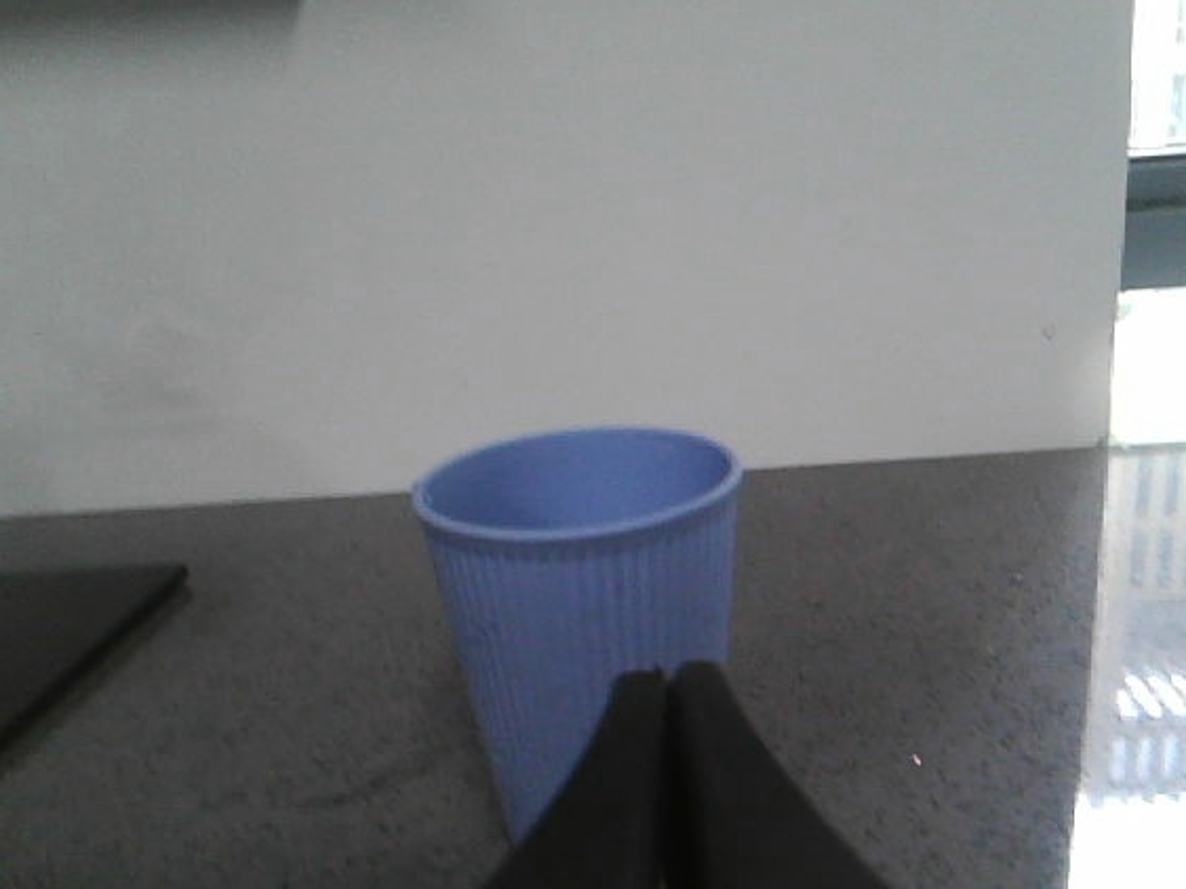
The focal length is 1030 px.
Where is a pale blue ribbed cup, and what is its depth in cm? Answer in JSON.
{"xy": [582, 542], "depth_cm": 22.4}
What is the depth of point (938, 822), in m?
0.29
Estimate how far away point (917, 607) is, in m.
0.41
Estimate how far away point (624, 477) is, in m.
0.30
